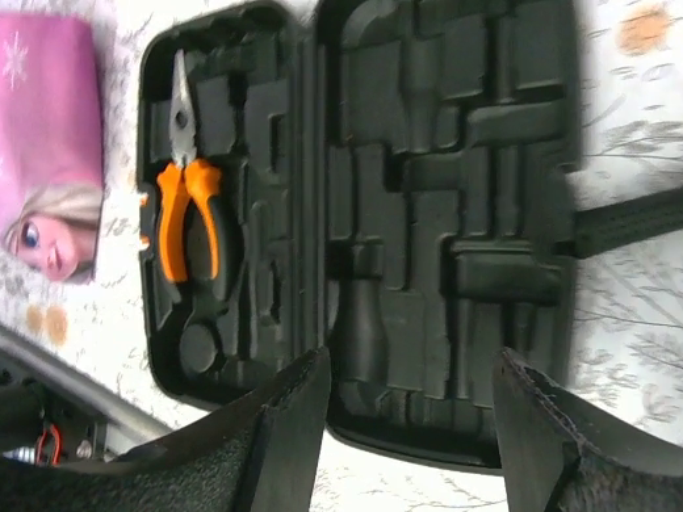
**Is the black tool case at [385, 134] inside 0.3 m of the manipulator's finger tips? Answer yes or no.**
yes

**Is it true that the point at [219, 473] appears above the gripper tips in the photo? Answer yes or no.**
No.

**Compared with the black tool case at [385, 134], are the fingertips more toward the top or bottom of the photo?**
The fingertips are nearer the bottom of the photo than the black tool case at [385, 134].

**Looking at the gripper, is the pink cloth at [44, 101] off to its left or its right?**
The pink cloth at [44, 101]? left.

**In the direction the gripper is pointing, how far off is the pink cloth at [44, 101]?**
Around 29.0 cm to go.

